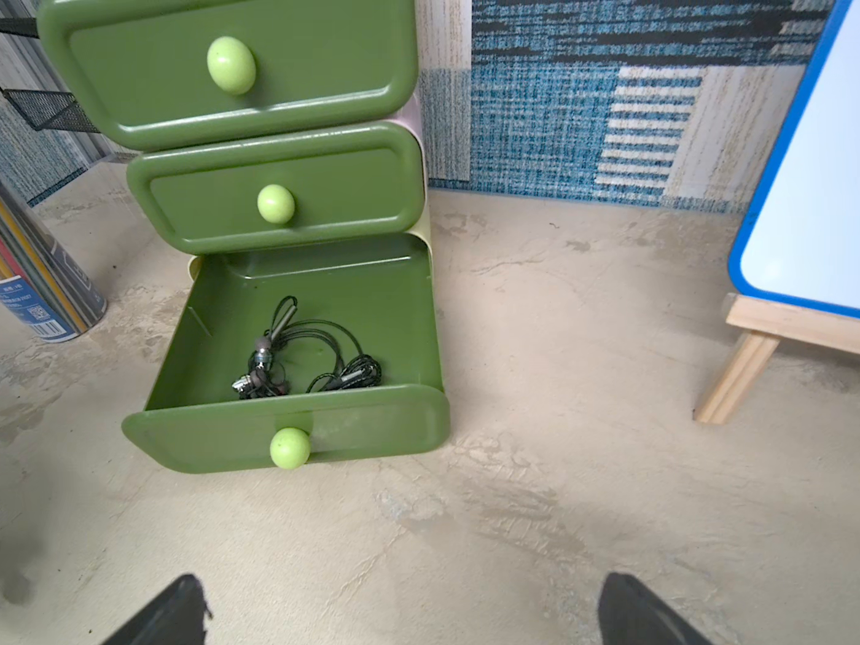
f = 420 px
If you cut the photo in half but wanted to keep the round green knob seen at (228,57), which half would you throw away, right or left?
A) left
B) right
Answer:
B) right
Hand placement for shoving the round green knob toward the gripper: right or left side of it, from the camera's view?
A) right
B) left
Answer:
B) left
